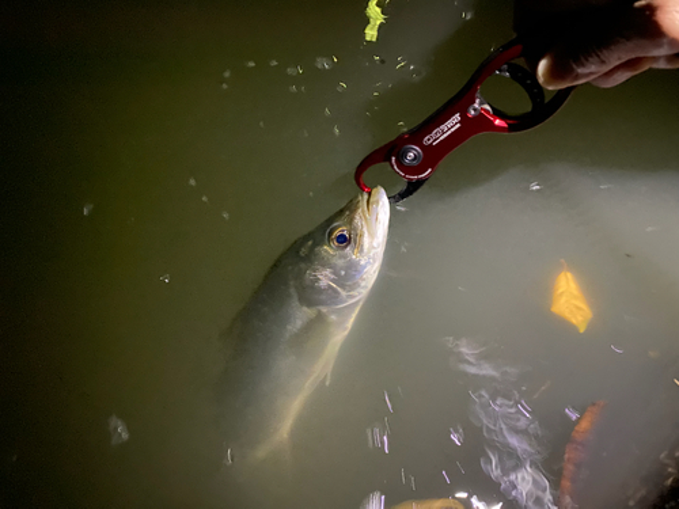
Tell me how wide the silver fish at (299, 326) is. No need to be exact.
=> 0.10 m
